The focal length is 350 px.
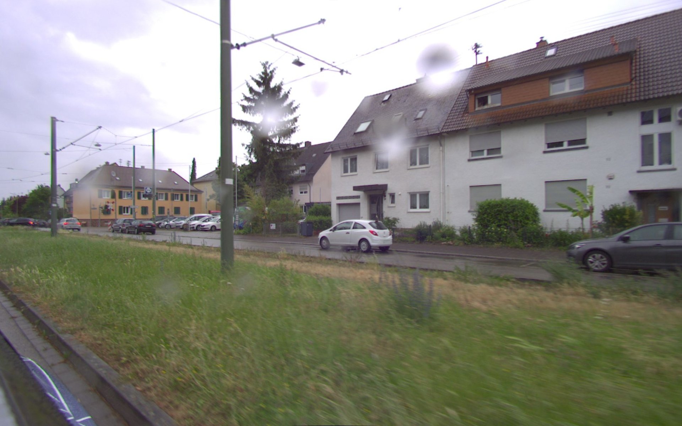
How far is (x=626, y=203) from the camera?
15.9 meters

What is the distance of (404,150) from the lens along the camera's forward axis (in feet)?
76.8

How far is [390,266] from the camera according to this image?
33.2ft

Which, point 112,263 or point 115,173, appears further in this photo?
point 115,173

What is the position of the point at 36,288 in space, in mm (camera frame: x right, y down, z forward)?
(-5563, 1387, 6589)

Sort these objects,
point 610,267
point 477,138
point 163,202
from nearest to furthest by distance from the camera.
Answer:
point 610,267, point 477,138, point 163,202

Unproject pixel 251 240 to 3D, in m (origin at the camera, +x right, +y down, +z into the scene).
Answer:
(-6.18, 2.04, 25.99)

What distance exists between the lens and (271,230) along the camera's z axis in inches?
1168

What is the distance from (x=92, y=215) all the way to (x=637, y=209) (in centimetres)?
6976

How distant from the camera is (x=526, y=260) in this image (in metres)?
13.2

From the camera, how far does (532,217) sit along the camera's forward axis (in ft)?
55.3

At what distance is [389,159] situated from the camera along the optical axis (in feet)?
79.3

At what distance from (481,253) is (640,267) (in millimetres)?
5822

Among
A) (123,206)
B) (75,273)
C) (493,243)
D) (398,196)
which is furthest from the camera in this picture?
(123,206)

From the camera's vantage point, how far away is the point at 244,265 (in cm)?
842

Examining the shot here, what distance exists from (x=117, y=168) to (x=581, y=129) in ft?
239

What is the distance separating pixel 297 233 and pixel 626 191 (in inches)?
881

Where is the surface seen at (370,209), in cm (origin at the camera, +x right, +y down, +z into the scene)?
(253, -19, 2552)

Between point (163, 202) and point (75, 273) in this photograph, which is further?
point (163, 202)

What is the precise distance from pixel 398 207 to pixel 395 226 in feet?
4.59

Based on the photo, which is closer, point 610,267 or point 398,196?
point 610,267

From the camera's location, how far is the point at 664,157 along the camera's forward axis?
15.2 m

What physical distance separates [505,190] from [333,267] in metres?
13.3
